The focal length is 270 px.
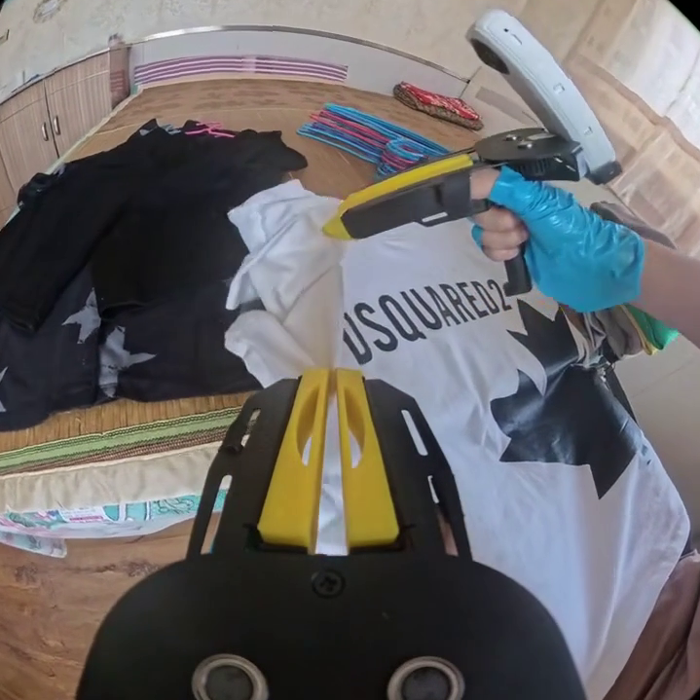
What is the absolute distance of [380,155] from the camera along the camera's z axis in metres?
0.510

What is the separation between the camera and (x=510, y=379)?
0.274 meters

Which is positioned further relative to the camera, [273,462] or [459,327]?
[459,327]

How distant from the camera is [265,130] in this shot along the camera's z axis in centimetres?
53.6

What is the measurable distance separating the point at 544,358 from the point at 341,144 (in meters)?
0.596

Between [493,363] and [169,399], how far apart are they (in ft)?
1.026

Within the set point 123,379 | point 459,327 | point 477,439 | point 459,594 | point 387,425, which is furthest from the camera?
point 459,327

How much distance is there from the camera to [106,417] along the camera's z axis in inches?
6.30

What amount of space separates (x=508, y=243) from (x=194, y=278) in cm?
27.3

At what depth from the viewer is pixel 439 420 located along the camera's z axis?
22.7 cm

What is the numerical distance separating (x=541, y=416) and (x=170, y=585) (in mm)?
371

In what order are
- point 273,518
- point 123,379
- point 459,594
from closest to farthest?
point 459,594
point 273,518
point 123,379

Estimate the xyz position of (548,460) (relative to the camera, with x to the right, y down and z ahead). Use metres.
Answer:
(0.220, 0.117, 0.242)

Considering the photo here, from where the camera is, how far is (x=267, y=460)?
0.074 metres

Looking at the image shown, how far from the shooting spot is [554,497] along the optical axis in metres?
0.210

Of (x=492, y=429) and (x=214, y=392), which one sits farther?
(x=492, y=429)

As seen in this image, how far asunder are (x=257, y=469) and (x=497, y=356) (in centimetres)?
29.0

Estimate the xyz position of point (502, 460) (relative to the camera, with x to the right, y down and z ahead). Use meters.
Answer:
(0.156, 0.109, 0.241)

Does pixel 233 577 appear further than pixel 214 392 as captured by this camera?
No

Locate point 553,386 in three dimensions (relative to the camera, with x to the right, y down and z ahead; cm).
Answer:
(27.7, 4.6, 31.3)

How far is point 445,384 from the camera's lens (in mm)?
248

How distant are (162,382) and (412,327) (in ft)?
0.767

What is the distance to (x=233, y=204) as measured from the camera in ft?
1.022
